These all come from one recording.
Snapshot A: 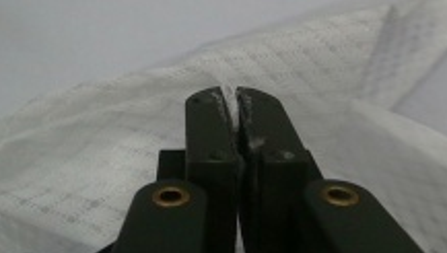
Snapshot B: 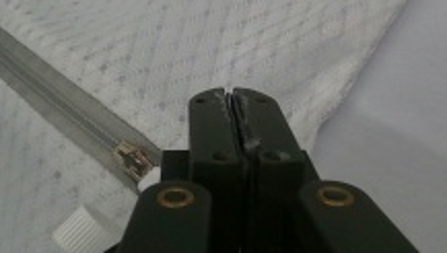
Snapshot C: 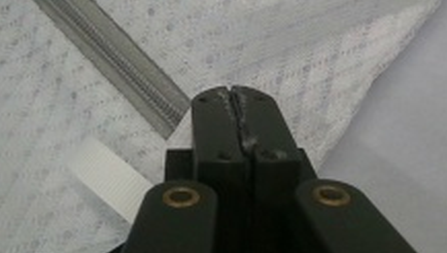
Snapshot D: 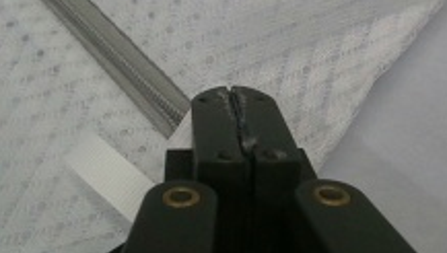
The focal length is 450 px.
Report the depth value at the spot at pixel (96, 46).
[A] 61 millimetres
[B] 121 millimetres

B

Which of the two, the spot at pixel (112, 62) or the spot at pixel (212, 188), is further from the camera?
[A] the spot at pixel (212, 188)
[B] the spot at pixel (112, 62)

B

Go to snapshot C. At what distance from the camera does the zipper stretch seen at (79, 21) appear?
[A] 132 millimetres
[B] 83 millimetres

A

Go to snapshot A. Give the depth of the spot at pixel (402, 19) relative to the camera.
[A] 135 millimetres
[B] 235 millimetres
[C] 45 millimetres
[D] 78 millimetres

B

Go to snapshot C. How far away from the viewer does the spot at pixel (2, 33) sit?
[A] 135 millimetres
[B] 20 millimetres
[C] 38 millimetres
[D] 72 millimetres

A

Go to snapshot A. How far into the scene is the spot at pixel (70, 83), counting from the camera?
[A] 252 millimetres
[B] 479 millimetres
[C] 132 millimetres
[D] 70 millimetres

A

